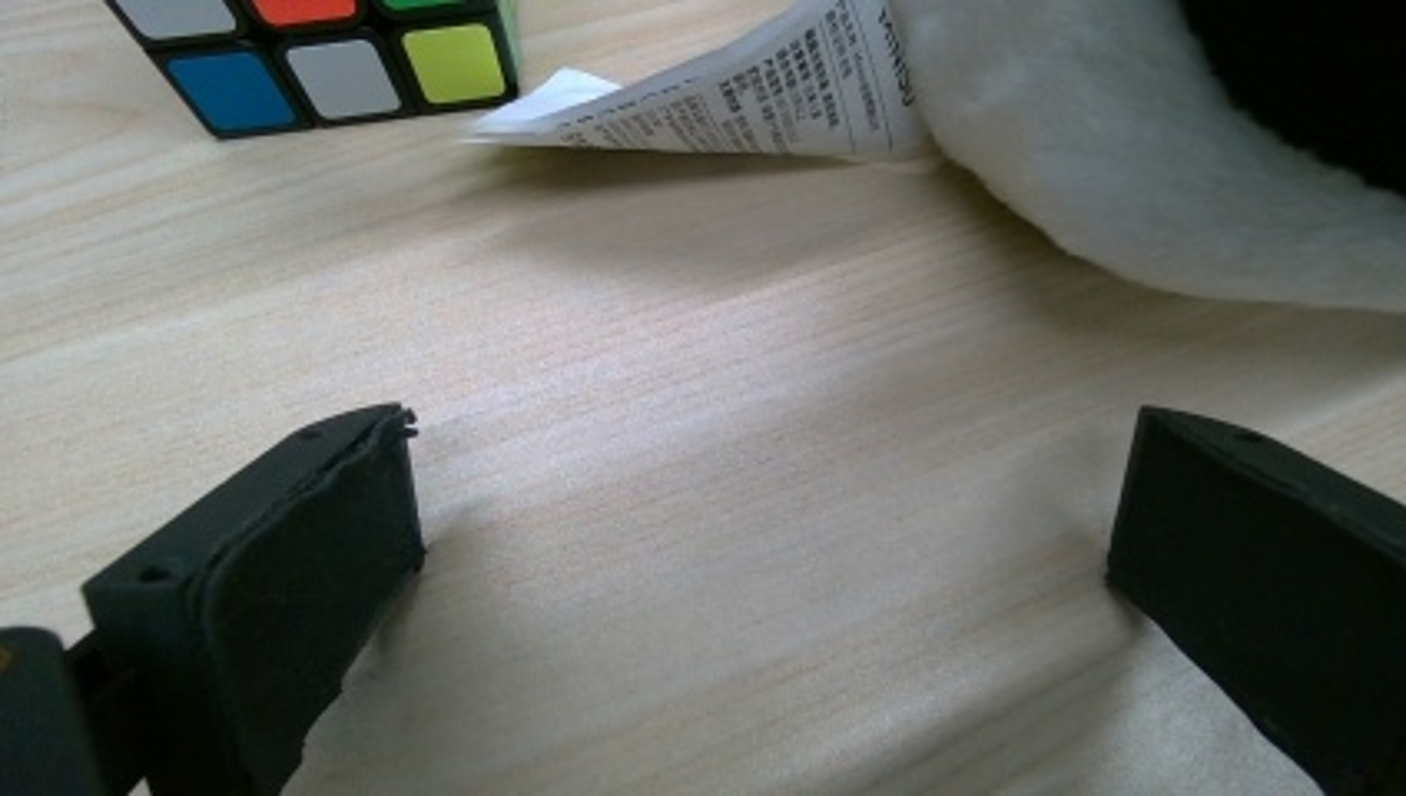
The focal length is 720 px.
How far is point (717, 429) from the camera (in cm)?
10.5
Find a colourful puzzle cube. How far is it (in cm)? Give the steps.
Pixel: (276, 64)
Edges: (160, 69), (515, 69)
Size in pixels = 515 - 160 = 355 px
Actual size ≈ 5.6 cm
Distance = focal length × actual size / size in pixels = 720 × 5.6 / 355 = 11.4 cm
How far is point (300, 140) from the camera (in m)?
0.13
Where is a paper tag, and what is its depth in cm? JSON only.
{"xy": [804, 91], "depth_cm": 10.8}
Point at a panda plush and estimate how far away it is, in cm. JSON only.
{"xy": [1178, 124], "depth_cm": 7.4}
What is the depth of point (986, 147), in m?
0.10
